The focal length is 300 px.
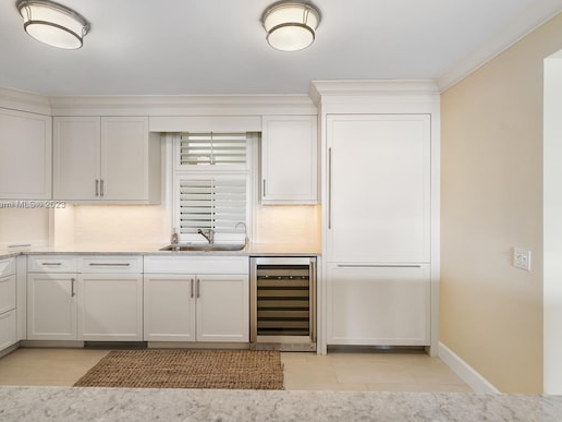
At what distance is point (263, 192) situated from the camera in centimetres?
310

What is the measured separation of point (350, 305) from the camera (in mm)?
2830

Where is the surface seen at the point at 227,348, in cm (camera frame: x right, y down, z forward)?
(-53, 133, 289)

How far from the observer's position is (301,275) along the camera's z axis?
112 inches

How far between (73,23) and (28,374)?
8.93ft

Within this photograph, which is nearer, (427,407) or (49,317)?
(427,407)

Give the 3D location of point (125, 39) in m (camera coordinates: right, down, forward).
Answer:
(-1.07, -1.18, 2.00)

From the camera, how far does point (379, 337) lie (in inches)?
112

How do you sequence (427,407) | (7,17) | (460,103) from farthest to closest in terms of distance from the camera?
(460,103) > (7,17) > (427,407)

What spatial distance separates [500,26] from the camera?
6.28ft

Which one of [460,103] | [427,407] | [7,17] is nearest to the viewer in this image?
[427,407]

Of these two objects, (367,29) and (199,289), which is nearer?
(367,29)

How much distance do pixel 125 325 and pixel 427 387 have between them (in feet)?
8.81

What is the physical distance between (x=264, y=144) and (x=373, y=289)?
1787mm

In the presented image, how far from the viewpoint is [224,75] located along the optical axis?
2559 mm

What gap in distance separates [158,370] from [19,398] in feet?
7.95

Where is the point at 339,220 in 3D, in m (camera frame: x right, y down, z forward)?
(0.55, 0.09, 2.82)

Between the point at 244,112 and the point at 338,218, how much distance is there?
4.80ft

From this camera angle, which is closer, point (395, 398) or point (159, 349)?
point (395, 398)

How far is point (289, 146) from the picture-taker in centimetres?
309

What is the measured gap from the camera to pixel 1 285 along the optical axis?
2.64 m

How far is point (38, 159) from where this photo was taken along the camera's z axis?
3018 millimetres

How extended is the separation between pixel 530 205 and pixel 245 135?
267 cm
